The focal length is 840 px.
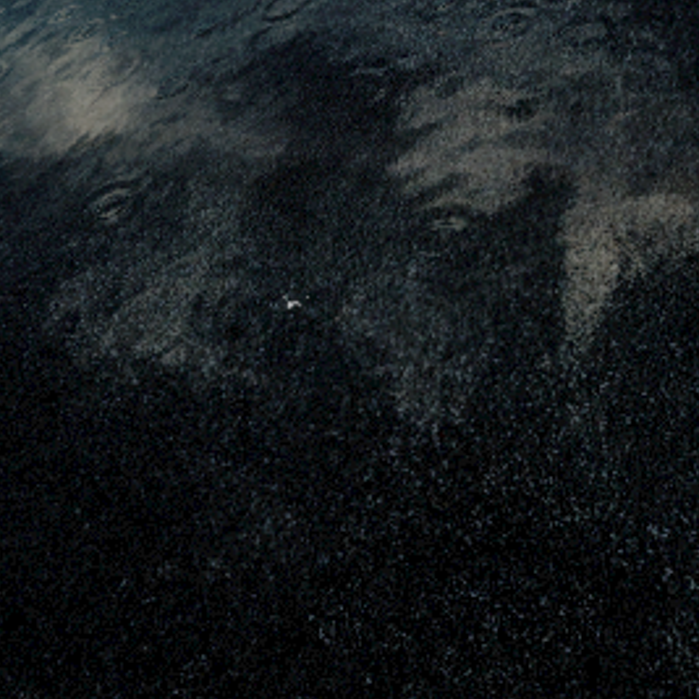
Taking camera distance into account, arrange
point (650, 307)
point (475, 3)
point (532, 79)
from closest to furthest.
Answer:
point (650, 307)
point (532, 79)
point (475, 3)

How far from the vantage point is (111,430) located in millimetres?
2484

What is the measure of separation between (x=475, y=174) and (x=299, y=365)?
850 mm

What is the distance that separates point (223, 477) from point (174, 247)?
1046mm

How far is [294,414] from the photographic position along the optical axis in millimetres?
2280

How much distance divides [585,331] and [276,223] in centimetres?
117

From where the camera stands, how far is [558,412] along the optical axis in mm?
2004

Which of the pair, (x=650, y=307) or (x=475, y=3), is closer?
(x=650, y=307)

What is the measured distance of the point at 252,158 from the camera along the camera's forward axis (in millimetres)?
3139

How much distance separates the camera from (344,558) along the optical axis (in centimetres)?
196

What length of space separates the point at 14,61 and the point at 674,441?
165 inches

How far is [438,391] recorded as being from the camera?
7.09 ft

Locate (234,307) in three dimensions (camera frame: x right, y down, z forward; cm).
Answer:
(-36, -14, 264)

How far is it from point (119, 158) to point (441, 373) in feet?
6.49

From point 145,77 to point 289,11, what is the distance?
2.47 feet

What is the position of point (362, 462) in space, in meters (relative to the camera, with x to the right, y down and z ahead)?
(0.03, 0.27, 2.11)

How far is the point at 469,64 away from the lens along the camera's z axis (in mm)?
3037

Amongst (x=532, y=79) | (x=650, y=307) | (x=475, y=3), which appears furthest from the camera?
(x=475, y=3)

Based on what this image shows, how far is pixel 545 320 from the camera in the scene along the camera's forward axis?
86.0 inches

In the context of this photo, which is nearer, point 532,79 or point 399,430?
point 399,430

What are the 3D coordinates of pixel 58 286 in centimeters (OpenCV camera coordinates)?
(-106, -24, 304)

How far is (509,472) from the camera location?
76.8 inches
